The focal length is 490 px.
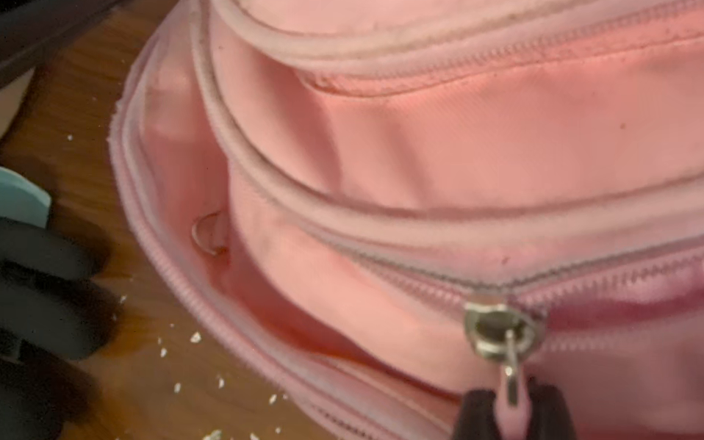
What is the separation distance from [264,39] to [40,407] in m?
0.27

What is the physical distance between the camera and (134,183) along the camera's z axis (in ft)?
0.53

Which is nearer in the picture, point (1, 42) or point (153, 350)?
point (1, 42)

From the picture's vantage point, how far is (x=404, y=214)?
0.359 feet

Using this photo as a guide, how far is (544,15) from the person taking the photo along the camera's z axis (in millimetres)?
87

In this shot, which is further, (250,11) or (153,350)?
(153,350)

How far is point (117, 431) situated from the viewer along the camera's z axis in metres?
0.30

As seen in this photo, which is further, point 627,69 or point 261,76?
point 261,76

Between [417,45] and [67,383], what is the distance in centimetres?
30.2

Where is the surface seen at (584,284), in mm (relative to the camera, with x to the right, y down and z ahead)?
(49, 13, 100)

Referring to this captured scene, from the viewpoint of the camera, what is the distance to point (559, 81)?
0.303 feet

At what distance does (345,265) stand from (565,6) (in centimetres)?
7.3

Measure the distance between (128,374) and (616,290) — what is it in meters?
0.28

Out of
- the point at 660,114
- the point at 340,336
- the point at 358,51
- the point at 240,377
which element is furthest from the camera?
the point at 240,377

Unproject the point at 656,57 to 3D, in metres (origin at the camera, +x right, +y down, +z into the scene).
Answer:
(0.059, -0.029, 0.083)

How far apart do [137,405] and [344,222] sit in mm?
229

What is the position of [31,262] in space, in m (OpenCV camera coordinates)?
(-0.164, 0.017, 0.318)

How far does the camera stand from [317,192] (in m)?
0.12

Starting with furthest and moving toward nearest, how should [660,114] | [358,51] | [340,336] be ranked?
1. [340,336]
2. [358,51]
3. [660,114]

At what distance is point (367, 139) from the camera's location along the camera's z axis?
11.3 cm

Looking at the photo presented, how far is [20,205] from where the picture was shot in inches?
14.14

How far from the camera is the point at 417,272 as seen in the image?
11.4cm
